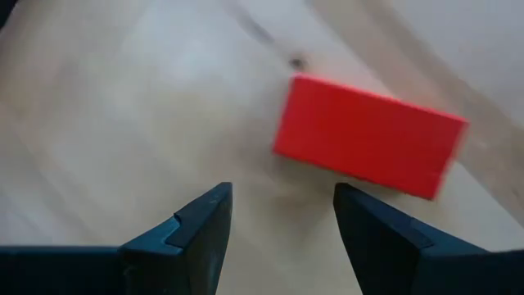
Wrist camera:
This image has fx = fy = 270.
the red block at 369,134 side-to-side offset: Right by 2.6 centimetres.
